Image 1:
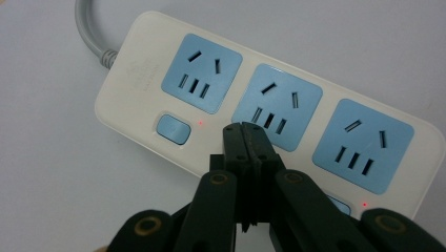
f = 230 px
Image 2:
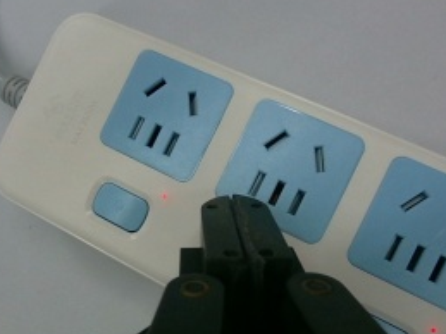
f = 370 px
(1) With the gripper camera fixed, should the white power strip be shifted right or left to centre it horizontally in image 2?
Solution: Right.
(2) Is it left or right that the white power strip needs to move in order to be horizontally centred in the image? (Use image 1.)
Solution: Right.
